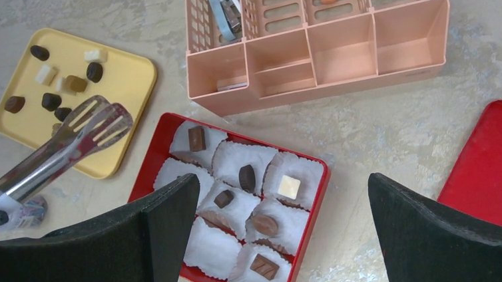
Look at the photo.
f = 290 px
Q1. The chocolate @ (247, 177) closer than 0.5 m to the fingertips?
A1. Yep.

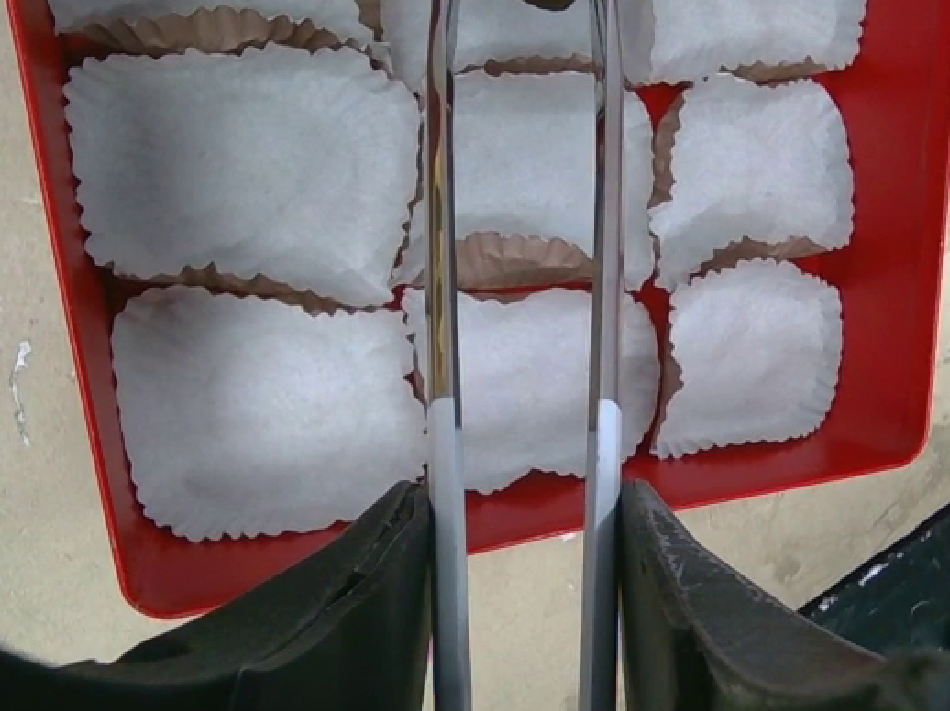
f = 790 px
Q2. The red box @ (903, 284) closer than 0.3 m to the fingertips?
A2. Yep.

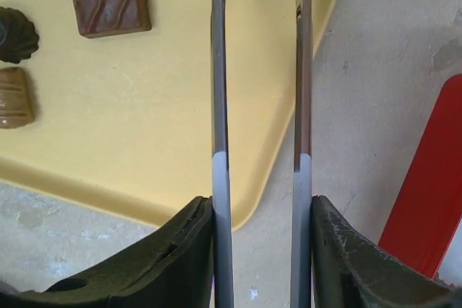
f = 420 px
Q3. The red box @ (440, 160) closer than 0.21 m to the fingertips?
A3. Yep.

